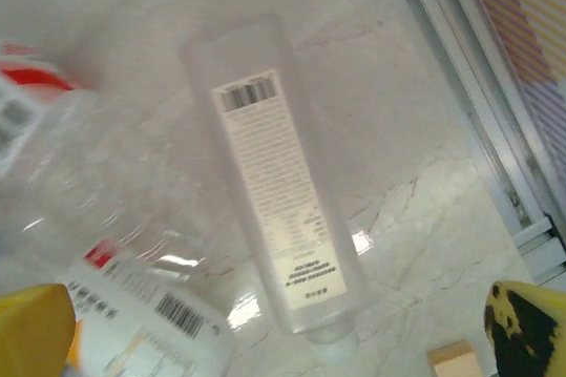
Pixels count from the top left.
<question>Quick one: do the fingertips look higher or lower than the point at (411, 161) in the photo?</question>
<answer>Lower.</answer>
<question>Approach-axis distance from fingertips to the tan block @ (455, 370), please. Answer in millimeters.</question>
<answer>Roughly 119 millimeters.</answer>
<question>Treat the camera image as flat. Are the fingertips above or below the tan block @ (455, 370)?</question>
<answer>Above.</answer>
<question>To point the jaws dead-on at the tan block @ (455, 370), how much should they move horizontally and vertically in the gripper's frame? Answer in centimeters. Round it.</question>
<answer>Right 13 centimeters and down 19 centimeters.</answer>
